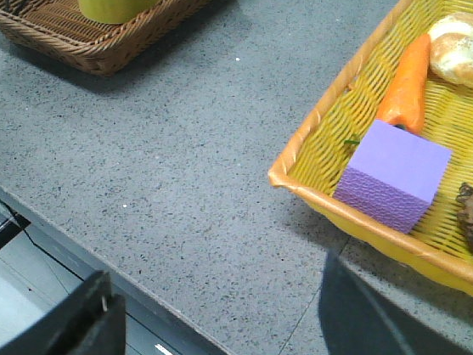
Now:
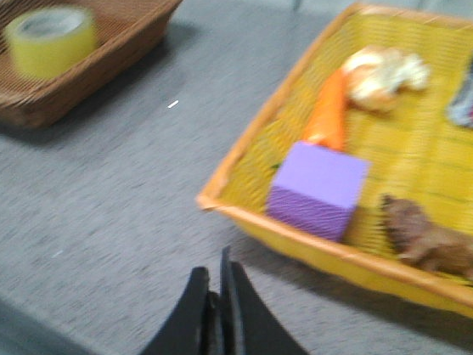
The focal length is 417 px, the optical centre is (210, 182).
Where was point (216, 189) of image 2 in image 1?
[287, 165]
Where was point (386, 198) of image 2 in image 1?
[465, 188]
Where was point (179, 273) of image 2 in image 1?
[240, 240]
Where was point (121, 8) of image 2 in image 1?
out of view
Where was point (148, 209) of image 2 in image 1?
[211, 170]
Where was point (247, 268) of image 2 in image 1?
[308, 244]
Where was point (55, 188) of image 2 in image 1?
[121, 140]
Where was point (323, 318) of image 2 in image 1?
hidden
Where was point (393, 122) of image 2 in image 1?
out of view
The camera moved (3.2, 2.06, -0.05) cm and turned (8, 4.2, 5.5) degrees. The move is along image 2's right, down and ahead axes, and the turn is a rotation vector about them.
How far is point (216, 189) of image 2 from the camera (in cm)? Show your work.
In image 1: (287, 165)
Lens distortion: small
Corrected for the turn = (287, 165) rotated by (-8, -4.2, -5.5) degrees = (257, 217)
Parallax in x = 257 - 216 = 41 px
Pixels from centre = 257 - 210 = 47 px
Depth = (focal length · move right - pixels from centre · move ahead) / parallax = (417 · 3.2 - 47 · (-0.05)) / 41 = (1334.4 - (-2.35)) / 41 = 1336.75 / 41 = 32.6 cm
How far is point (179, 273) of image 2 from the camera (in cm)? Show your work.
In image 1: (240, 240)
Lens distortion: small
Corrected for the turn = (240, 240) rotated by (-8, -4.2, -5.5) degrees = (218, 299)
Parallax in x = 218 - 179 = 39 px
Pixels from centre = 218 - 210 = 8 px
Depth = (focal length · move right - pixels from centre · move ahead) / parallax = (417 · 3.2 - 8 · (-0.05)) / 39 = (1334.4 - (-0.4)) / 39 = 1334.8 / 39 = 34.2 cm
